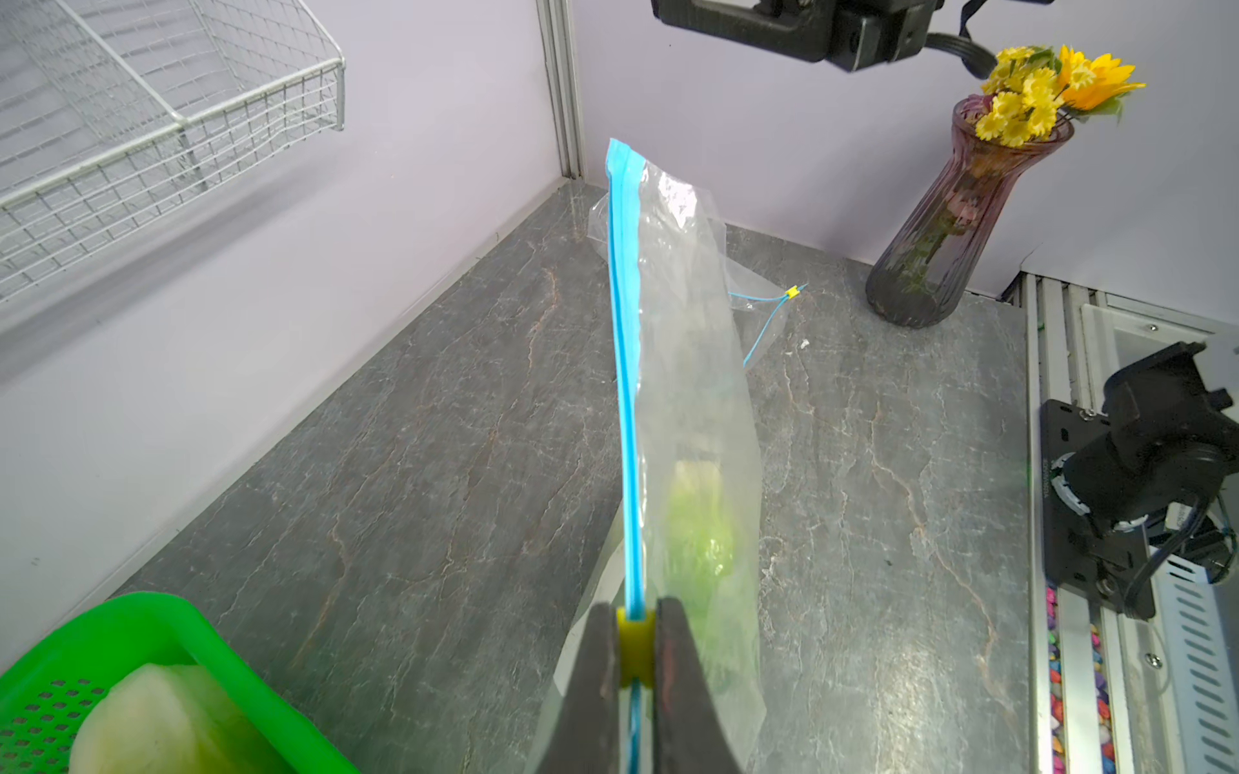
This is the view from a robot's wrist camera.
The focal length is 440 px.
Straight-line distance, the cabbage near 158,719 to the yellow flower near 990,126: seven hundred seventeen millimetres.
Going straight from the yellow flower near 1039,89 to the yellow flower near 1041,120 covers twenty-three millimetres.
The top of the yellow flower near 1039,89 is two hundred fifty-nine millimetres above the table.
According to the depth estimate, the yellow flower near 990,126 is three hundred sixty-seven millimetres from the camera.
